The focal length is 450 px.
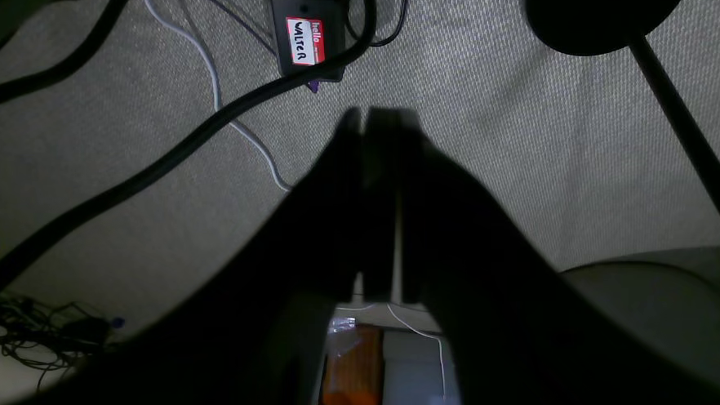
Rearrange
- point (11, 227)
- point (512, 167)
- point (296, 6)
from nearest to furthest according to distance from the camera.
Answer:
point (296, 6) → point (512, 167) → point (11, 227)

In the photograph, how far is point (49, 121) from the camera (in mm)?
795

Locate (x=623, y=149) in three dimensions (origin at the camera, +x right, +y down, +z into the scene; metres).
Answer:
(0.417, -0.084, 0.680)

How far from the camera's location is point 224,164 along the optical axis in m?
0.81

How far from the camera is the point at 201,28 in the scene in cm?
63.1

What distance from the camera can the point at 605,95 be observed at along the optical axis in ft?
2.00

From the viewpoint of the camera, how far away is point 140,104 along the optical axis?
0.74 m

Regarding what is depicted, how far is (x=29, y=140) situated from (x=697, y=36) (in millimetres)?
1065

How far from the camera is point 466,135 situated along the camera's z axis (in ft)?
2.29

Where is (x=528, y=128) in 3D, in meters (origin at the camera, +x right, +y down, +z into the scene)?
(0.262, -0.115, 0.674)

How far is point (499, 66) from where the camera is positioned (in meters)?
0.60

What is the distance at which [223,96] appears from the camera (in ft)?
2.35

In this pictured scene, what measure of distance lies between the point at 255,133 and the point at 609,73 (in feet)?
1.77

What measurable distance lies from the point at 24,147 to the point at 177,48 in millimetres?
417

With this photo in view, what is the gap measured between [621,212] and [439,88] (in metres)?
0.43

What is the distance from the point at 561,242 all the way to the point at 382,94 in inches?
19.14

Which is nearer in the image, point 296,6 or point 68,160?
point 296,6

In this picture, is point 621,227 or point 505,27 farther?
point 621,227

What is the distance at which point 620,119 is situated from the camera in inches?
25.13

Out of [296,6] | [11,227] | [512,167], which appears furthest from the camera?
[11,227]

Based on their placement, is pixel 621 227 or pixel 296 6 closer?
pixel 296 6

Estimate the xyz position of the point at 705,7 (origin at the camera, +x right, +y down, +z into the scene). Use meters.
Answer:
(0.408, -0.229, 0.488)

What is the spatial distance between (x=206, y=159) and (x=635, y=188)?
29.23 inches
